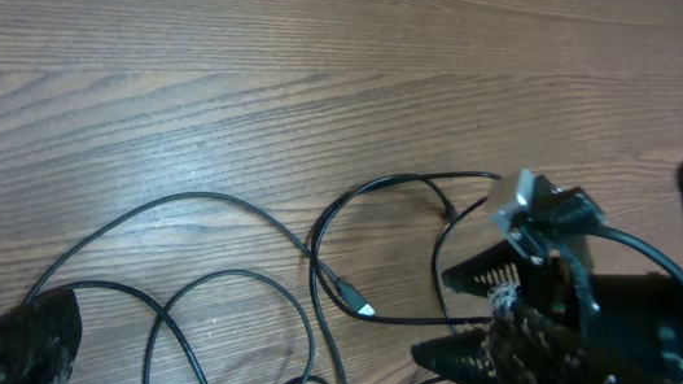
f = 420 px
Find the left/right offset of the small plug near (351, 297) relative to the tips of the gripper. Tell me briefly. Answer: About 5.4 cm right.
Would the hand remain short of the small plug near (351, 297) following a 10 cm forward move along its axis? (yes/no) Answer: Yes.
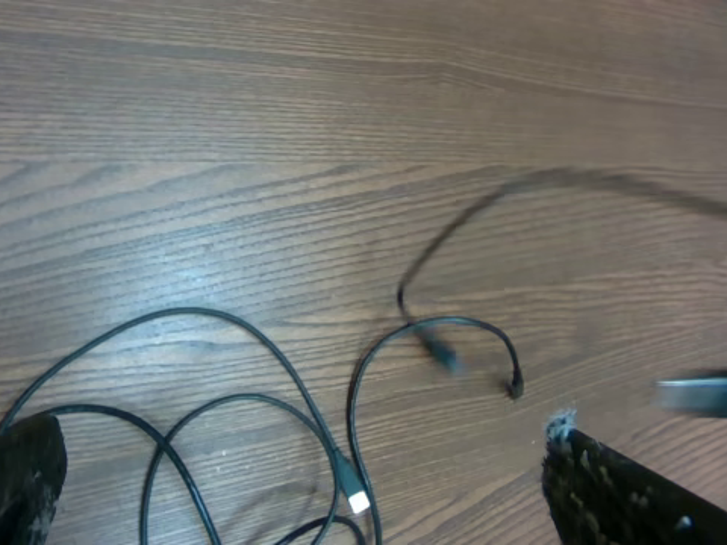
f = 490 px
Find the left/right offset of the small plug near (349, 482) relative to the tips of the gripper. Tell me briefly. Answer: About 2.8 cm right.
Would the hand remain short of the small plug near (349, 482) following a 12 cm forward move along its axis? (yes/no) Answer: Yes.
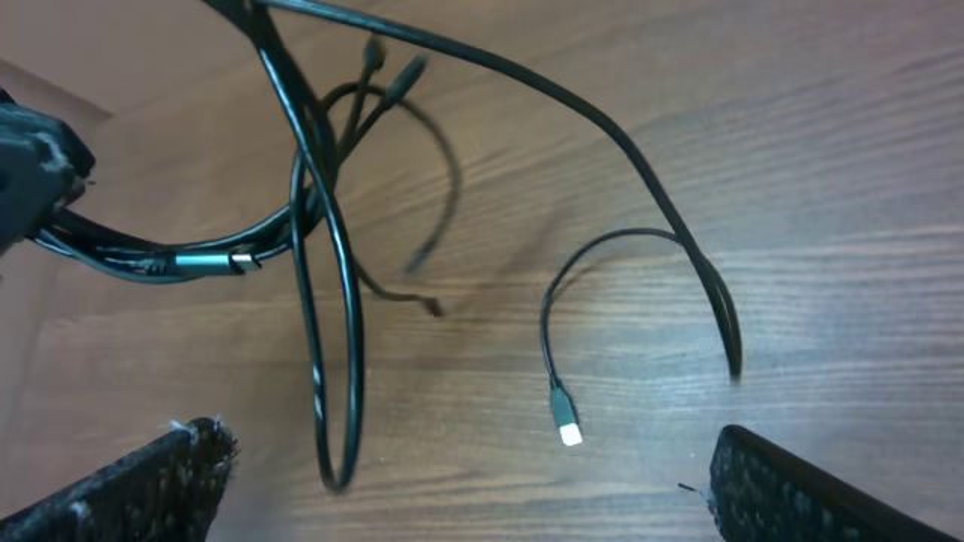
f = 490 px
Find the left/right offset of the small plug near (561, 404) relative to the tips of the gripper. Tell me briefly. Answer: About 6.2 cm right.
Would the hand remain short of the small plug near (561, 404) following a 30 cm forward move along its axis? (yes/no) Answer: No.
